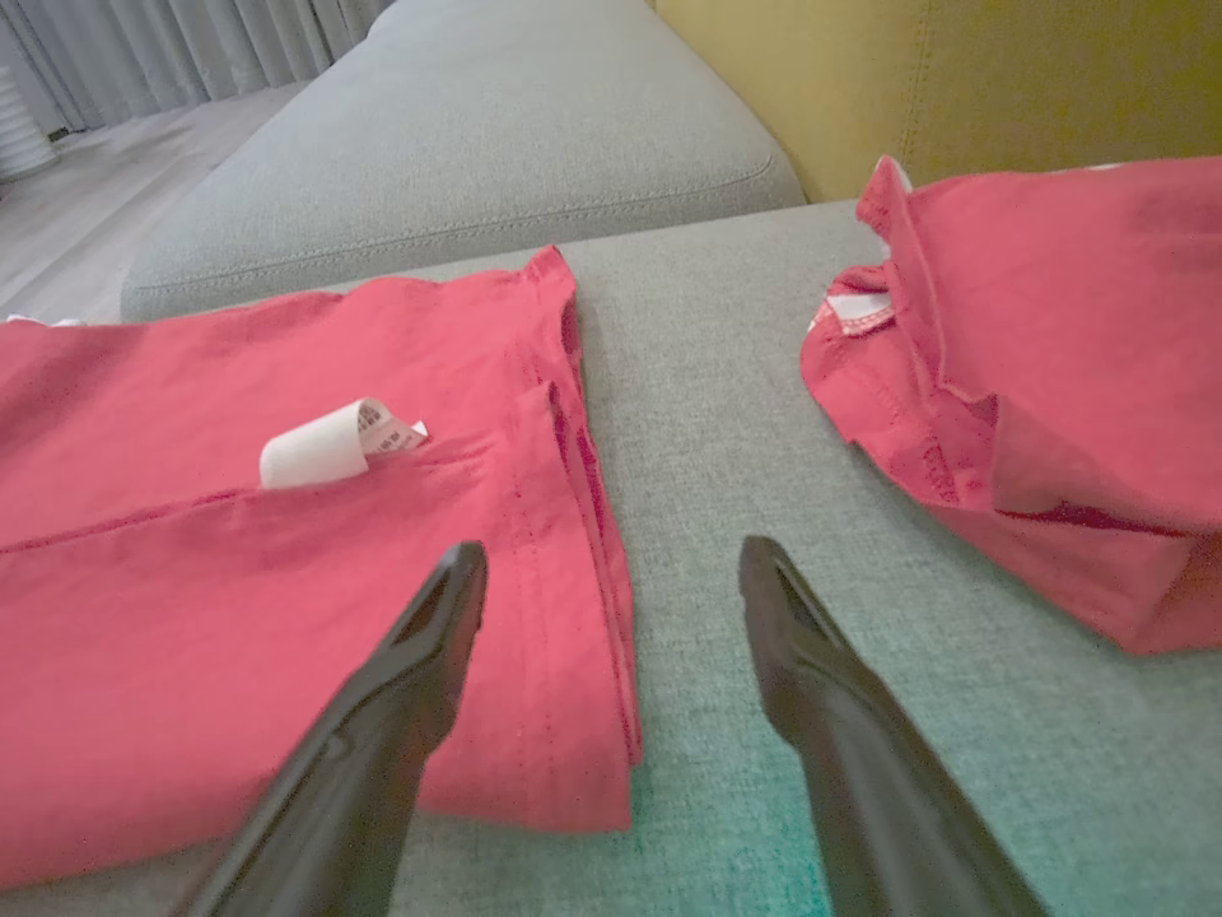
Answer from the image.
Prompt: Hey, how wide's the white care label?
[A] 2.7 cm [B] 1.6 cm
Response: B

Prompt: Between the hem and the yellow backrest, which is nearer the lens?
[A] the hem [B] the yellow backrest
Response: A

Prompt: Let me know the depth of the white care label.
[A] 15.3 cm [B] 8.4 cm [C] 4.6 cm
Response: A

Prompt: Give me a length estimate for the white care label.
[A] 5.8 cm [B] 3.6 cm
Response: B

